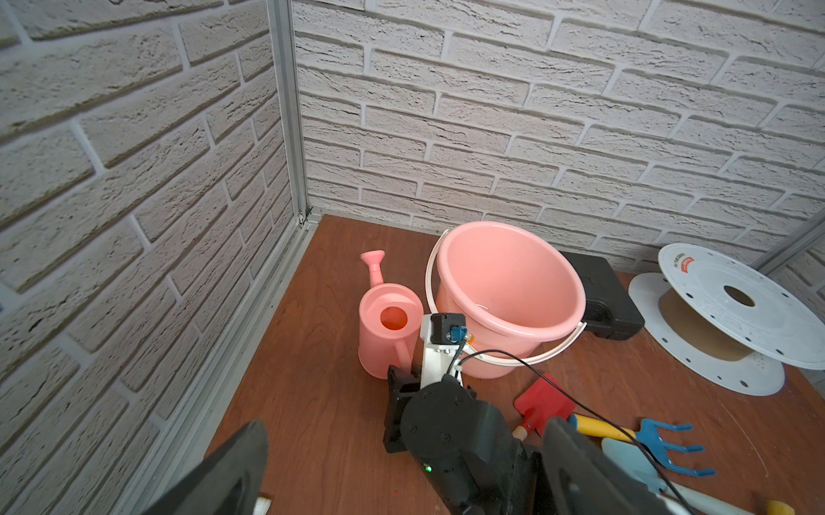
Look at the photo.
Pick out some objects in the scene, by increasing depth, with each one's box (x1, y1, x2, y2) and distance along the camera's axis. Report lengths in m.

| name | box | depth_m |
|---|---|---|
| pink watering can | [358, 250, 423, 379] | 0.454 |
| black plastic case | [561, 252, 645, 340] | 0.559 |

